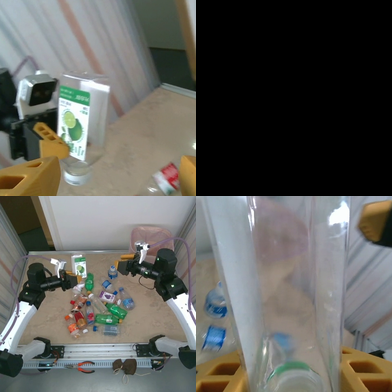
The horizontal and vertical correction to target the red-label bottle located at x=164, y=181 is 0.114 metres right and 0.331 metres down.
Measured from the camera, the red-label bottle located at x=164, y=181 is 0.472 metres away.
